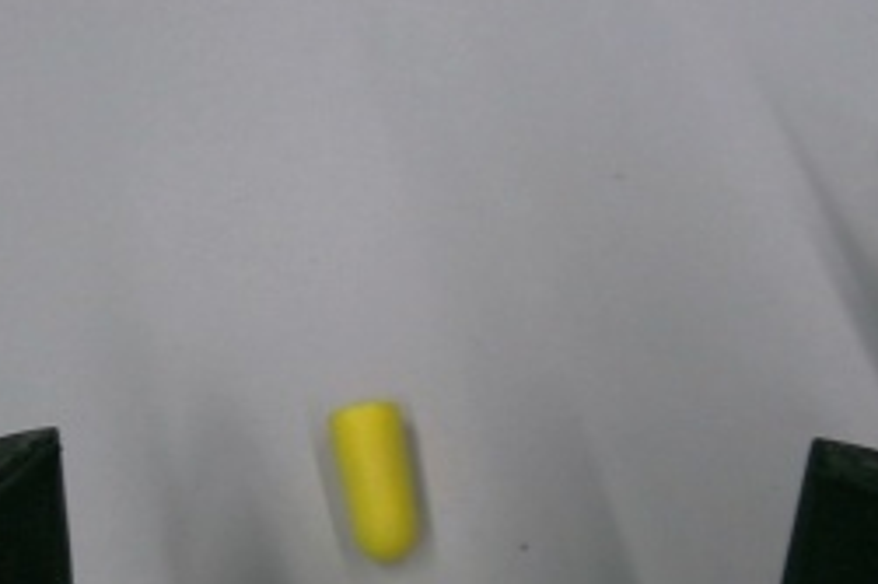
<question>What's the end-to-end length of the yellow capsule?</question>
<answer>25 millimeters</answer>
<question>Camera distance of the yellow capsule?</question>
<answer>119 millimeters</answer>
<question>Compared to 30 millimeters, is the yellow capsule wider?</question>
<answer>no</answer>
